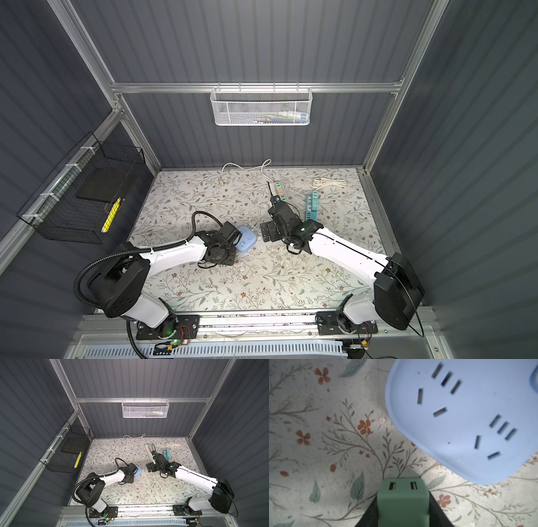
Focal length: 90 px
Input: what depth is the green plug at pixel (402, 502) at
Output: About 72 millimeters.
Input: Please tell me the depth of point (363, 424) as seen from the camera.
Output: Its depth is about 84 millimeters.
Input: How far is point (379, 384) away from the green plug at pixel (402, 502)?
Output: It's about 90 millimeters.
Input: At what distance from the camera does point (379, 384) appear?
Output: 78 millimeters.
